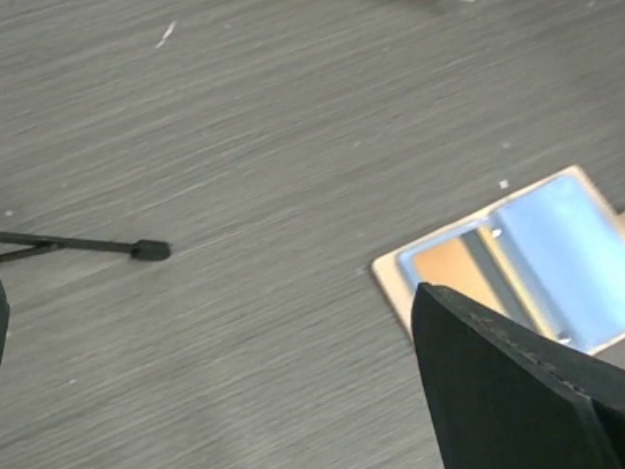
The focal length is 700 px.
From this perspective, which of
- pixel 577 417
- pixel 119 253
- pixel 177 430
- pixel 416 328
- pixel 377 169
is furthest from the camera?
pixel 377 169

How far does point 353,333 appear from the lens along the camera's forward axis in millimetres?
407

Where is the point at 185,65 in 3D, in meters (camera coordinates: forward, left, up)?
(0.451, 0.084, 0.111)

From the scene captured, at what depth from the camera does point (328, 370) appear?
15.62 inches

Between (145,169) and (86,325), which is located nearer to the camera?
(86,325)

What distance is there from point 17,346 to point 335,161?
21.9 cm

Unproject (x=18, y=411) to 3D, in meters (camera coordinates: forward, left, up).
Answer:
(0.357, 0.156, -0.094)

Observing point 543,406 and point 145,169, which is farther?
point 145,169

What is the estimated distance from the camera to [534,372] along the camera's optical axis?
0.322ft

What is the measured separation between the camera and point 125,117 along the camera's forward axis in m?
0.430

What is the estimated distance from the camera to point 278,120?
0.449 meters

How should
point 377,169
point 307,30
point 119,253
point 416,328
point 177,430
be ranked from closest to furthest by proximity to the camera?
point 416,328
point 177,430
point 119,253
point 377,169
point 307,30

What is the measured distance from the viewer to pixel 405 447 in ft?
1.279

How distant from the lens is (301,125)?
0.450m

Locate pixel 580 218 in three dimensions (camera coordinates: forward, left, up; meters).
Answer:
(0.454, -0.162, 0.011)

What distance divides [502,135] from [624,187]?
0.083m

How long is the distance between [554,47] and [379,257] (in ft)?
0.689

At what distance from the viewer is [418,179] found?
45.1cm

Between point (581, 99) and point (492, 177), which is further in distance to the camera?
point (581, 99)

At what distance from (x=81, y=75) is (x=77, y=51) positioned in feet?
0.064

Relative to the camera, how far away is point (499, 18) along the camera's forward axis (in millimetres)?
510

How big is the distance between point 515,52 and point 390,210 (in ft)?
0.516

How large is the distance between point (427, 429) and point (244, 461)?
10.2cm
